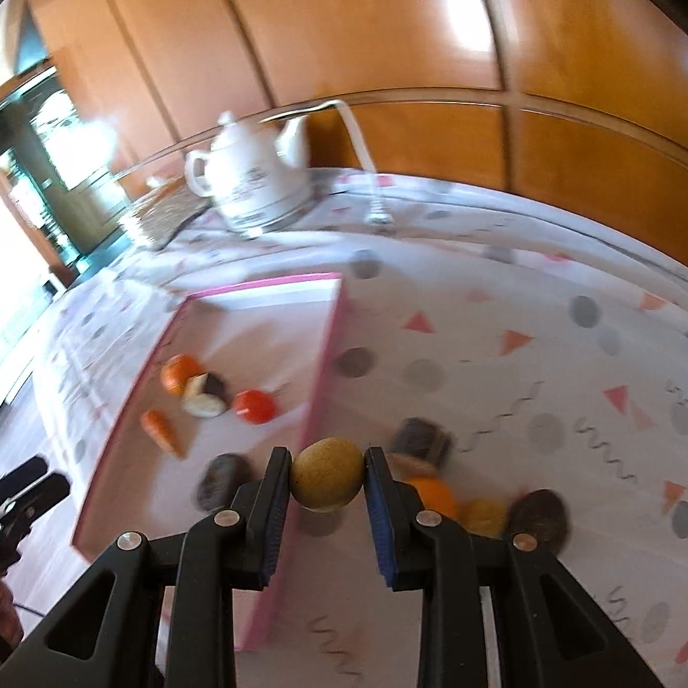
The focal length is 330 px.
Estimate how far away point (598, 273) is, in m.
0.209
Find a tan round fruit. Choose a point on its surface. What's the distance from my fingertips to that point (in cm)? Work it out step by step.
Where the fingertips would meet: at (329, 459), depth ~ 12.9 cm
Tan round fruit: at (327, 480), depth ~ 10.4 cm
Forward = object depth - fingertip depth = 10.4 - 12.9 = -2.5 cm
Right of the fingertips ~ -0.1 cm
Down from the fingertips ~ 0.1 cm
Distance = sqrt(forward**2 + right**2 + down**2) = sqrt((-2.5)**2 + (-0.1)**2 + 0.1**2) = 2.5 cm
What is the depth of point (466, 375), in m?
0.230
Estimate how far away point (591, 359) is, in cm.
20.4
